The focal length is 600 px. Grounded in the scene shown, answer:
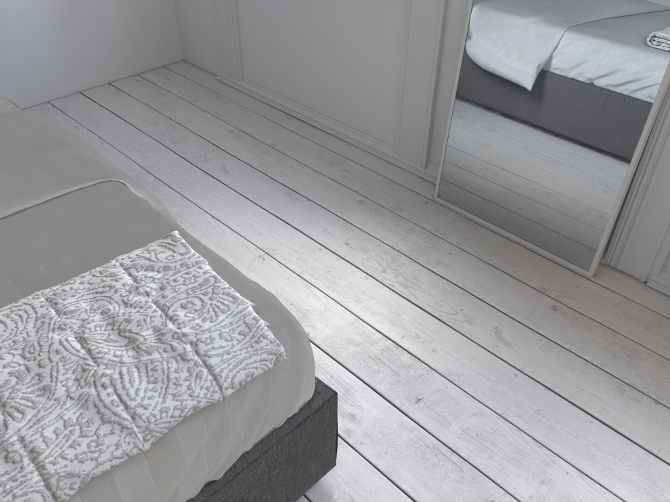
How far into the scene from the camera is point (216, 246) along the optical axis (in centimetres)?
216

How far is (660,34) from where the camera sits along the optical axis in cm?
161

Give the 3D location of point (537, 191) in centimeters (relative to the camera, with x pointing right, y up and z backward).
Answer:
(70, 21, -206)

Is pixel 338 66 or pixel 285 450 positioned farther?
pixel 338 66

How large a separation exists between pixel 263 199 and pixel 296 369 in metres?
1.34

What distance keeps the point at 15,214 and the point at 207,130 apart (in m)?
1.57

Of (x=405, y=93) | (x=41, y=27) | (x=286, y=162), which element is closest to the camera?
(x=405, y=93)

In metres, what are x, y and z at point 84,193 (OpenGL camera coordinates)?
(-0.61, 0.14, -1.45)

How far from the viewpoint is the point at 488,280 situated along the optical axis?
2028 mm

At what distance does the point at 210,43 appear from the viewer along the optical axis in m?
3.29

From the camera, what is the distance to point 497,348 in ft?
5.87

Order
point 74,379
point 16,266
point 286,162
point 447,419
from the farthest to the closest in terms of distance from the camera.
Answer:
point 286,162, point 447,419, point 16,266, point 74,379

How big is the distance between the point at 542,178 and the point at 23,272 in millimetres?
1591

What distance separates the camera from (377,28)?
7.86 ft

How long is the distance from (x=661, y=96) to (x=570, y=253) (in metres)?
0.60

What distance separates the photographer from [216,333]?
1036 mm

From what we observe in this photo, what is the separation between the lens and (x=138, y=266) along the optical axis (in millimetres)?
1145

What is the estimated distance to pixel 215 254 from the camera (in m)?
1.31

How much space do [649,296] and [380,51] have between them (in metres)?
1.37

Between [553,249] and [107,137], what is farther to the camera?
[107,137]

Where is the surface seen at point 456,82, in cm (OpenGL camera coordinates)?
(43, 60, -212)

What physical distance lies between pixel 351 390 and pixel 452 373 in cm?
30

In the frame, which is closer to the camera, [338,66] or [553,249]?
[553,249]
